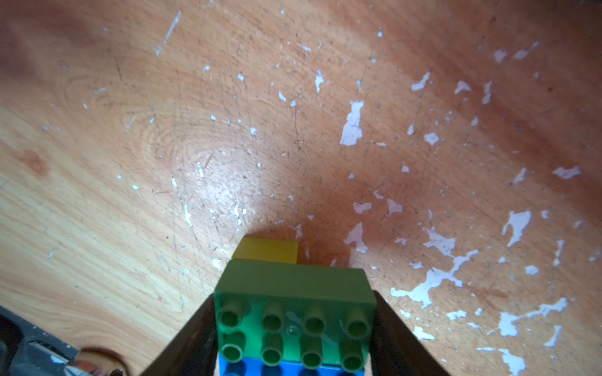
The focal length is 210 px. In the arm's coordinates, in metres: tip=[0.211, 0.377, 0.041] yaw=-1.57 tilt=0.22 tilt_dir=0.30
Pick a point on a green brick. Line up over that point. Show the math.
Green brick: at (308, 307)
Where the gripper would land: (296, 304)
Gap right in the picture ≈ 0.005 m
Gap up in the picture ≈ 0.011 m
Picture right, in the arm's axes = (cos(yaw), sin(yaw)) = (cos(-1.57), sin(-1.57)) = (0.001, -1.000)
Picture up, in the arm's axes = (-sin(yaw), cos(yaw)) = (1.000, 0.001)
Move = gap right × picture right + gap up × picture up = 0.005 × (0.001, -1.000) + 0.011 × (1.000, 0.001) = (0.011, -0.005) m
New position = tip + move = (0.211, 0.377) + (0.011, -0.005) = (0.222, 0.372) m
Distance to move = √(0.011² + (-0.005)²) = 0.012 m
Lined up already (within 0.02 m)? 0.012 < 0.02, so yes
